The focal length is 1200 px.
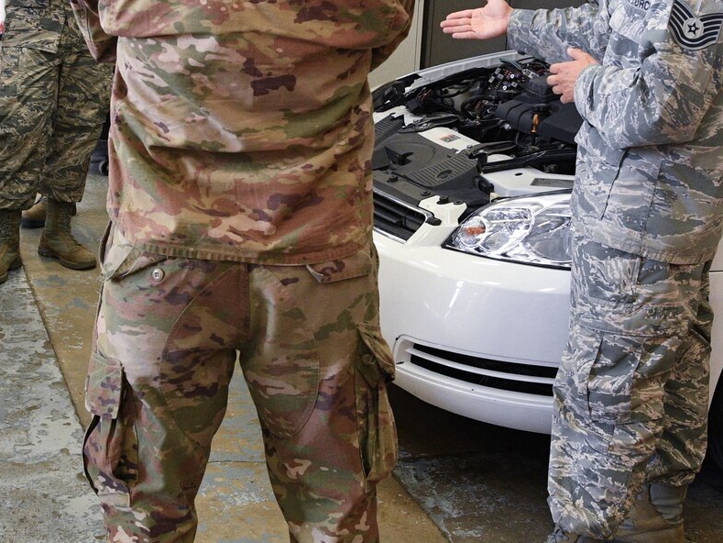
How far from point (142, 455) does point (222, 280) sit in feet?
1.06

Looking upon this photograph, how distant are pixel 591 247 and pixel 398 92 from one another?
150 centimetres

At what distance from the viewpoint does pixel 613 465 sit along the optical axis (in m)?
2.55

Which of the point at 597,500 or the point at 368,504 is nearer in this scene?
the point at 368,504

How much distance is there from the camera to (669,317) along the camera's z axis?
8.18 feet

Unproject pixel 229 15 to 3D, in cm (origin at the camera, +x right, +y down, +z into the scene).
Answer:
(-18, -36, 165)

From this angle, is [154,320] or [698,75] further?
[698,75]

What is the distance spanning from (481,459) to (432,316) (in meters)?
0.67

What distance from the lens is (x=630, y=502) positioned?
258 centimetres

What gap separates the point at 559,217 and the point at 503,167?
0.42m

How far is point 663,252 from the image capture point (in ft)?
8.02

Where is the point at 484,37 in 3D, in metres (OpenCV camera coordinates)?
(0.26, -0.50, 2.57)

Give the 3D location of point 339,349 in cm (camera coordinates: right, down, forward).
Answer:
(-4, 12, 186)

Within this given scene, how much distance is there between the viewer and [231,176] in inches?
68.7

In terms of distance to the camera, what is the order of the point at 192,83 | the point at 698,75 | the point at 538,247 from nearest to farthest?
the point at 192,83 → the point at 698,75 → the point at 538,247

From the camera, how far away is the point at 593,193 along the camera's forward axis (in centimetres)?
250

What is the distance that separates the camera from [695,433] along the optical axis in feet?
9.07

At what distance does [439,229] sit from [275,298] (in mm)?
1182

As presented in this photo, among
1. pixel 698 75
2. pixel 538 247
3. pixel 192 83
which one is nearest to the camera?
pixel 192 83

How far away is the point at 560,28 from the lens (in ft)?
8.62

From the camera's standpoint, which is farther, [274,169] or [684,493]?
[684,493]

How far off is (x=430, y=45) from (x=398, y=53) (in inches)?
6.8

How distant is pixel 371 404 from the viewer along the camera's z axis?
1940 mm
